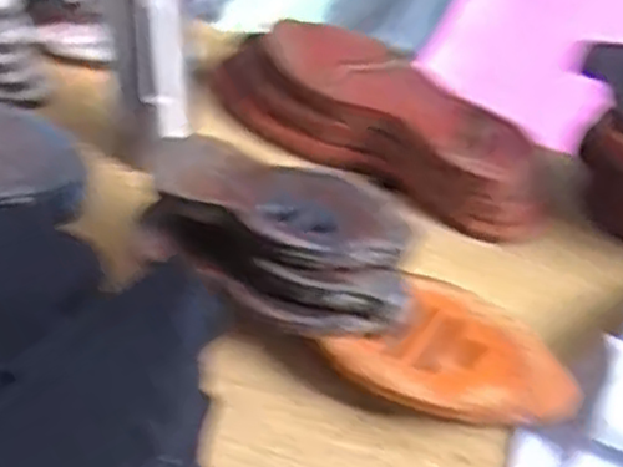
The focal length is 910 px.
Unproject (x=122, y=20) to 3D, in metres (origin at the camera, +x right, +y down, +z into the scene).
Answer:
(-0.142, -0.159, 0.694)

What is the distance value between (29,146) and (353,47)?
28.8cm

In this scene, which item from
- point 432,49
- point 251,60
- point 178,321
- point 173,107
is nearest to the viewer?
point 178,321

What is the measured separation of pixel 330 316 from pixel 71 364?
0.208 m

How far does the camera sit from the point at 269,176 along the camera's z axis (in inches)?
23.98

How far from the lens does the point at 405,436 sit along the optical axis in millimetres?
627

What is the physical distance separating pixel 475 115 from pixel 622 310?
0.197m

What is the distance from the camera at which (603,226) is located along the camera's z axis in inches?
29.63

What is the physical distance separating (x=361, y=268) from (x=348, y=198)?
0.178 feet

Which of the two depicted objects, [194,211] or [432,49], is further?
[432,49]

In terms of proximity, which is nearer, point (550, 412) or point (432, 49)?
point (550, 412)

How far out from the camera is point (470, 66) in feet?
6.536

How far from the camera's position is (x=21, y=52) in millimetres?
782

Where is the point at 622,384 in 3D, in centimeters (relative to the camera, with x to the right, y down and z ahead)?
(20.3, 9.9, 59.2)

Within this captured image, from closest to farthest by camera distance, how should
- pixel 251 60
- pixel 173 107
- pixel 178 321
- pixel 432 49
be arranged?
pixel 178 321 → pixel 173 107 → pixel 251 60 → pixel 432 49

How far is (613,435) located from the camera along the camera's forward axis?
22.96 inches

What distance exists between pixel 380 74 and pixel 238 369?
11.81 inches

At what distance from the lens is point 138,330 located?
0.456m

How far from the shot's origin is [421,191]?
76.4 centimetres

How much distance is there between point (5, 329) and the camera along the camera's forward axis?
0.464 m

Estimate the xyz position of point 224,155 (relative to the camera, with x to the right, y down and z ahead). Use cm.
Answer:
(-5.8, -5.2, 61.5)

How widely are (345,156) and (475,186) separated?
11.2 cm

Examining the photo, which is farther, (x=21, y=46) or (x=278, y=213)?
(x=21, y=46)
